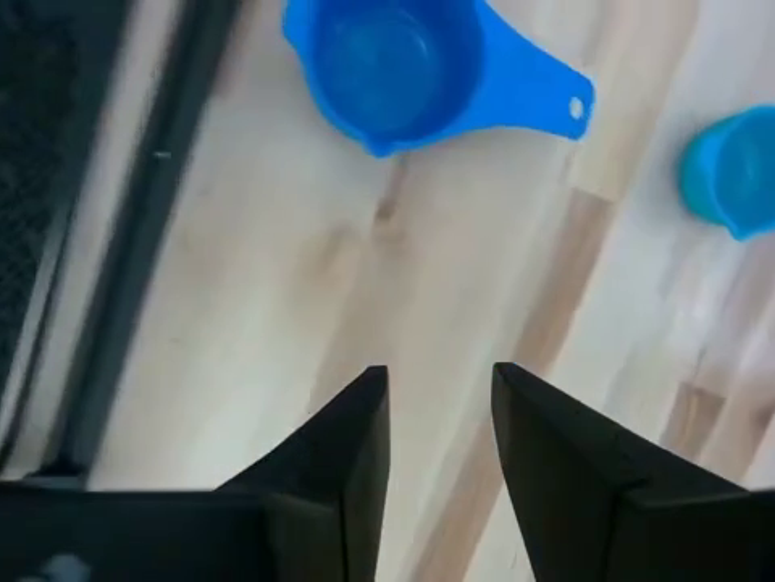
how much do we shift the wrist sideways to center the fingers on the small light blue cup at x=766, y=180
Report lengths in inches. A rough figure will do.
8 inches right.
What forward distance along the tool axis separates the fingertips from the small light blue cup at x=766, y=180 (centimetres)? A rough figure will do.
20 centimetres.
